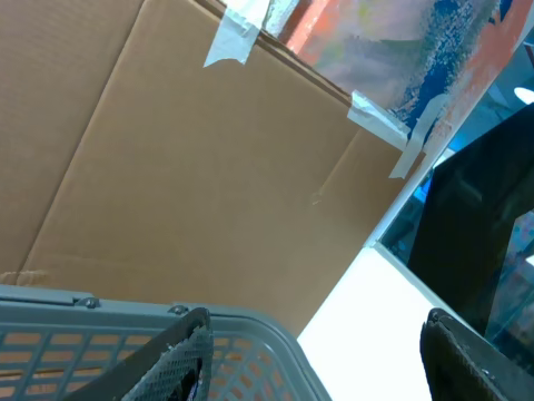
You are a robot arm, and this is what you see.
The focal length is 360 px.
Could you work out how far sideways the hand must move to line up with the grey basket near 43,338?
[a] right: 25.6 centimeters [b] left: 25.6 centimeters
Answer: [b]
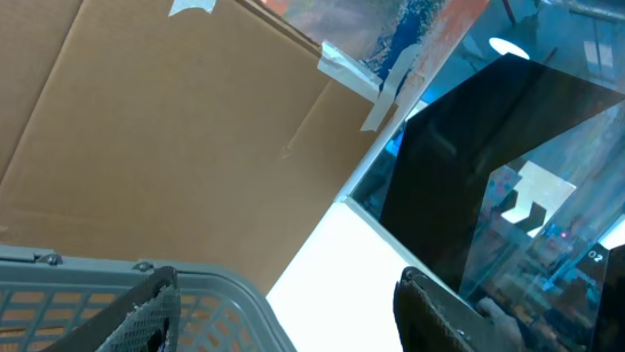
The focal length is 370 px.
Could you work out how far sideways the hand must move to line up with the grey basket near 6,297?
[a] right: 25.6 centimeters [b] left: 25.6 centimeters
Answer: [b]
